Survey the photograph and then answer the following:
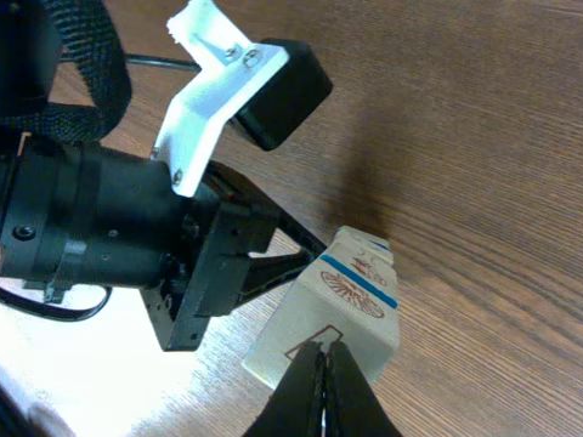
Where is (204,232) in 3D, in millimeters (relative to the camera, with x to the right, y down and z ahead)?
(-32, 5, 148)

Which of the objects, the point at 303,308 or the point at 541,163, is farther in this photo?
the point at 541,163

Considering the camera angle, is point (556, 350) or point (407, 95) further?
point (407, 95)

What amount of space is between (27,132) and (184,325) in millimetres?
88

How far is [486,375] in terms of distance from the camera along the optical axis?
20.6 cm

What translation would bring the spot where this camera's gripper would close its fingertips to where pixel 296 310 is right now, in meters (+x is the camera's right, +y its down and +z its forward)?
(-0.006, -0.011, 0.007)

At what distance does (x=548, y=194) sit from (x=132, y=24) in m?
0.375

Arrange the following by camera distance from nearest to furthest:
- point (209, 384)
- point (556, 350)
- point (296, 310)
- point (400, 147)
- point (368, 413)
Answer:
point (368, 413)
point (296, 310)
point (556, 350)
point (400, 147)
point (209, 384)

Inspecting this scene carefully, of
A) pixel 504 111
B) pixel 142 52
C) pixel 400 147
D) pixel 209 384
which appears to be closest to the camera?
pixel 504 111

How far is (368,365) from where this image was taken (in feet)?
0.319

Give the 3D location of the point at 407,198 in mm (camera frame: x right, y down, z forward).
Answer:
(71, -12, 235)

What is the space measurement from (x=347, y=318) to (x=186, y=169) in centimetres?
9.2

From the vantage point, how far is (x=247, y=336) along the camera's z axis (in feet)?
0.943

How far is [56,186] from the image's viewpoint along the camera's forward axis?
14.2 centimetres

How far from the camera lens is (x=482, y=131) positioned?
0.708ft

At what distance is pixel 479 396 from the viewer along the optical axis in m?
0.207

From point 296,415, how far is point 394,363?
19.1 cm

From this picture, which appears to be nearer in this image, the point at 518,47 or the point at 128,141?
the point at 518,47

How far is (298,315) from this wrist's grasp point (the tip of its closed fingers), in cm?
1.3

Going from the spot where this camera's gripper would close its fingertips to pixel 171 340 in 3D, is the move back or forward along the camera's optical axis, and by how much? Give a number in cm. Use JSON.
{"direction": "forward", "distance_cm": 6.1}

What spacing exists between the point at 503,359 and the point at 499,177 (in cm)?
9.9

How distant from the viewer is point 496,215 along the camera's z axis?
0.688 feet

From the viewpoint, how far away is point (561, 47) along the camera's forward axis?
7.82 inches

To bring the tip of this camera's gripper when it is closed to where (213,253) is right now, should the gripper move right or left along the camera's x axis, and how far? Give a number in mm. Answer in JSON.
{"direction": "left", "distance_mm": 36}

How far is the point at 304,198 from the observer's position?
271 millimetres

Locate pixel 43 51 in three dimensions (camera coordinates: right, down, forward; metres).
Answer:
(-0.070, -0.048, 0.117)

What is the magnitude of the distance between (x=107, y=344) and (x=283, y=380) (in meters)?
0.341
